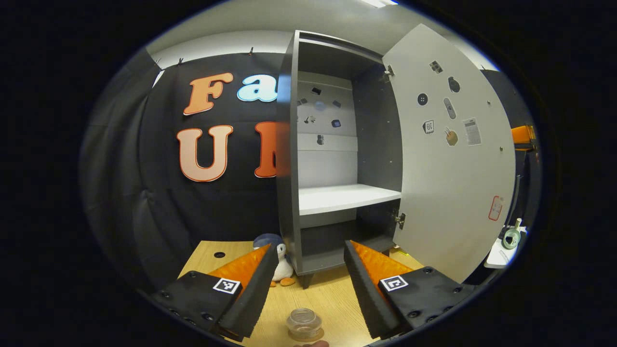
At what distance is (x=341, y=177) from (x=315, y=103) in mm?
382

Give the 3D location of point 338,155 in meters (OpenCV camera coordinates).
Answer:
(0.114, -0.096, 0.643)

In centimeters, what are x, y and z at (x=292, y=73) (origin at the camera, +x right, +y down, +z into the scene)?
(-4.4, -27.2, 28.6)

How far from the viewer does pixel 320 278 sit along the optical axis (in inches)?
17.47

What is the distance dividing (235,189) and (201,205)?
0.220 meters

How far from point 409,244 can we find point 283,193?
0.434 m

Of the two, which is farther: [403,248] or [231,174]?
[231,174]

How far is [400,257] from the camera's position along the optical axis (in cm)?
47.7

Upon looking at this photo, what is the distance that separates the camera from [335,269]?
0.492m

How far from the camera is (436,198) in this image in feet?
0.984

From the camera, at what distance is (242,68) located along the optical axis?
25.56 inches

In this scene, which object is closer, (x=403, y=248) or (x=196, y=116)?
(x=403, y=248)

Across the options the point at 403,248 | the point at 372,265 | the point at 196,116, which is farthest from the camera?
the point at 196,116

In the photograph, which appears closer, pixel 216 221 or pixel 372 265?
pixel 372 265

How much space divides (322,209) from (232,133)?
0.594m

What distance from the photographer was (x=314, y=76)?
612mm

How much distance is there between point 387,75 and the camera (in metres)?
0.411

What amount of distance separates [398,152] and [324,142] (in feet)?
0.972

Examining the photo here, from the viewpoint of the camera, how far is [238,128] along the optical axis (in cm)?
64.8

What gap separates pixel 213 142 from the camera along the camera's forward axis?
0.611m

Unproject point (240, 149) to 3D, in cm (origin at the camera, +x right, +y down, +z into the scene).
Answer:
(-32.7, -14.1, 65.7)

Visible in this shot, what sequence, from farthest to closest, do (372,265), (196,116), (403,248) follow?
1. (196,116)
2. (403,248)
3. (372,265)

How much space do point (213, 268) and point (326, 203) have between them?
550 mm
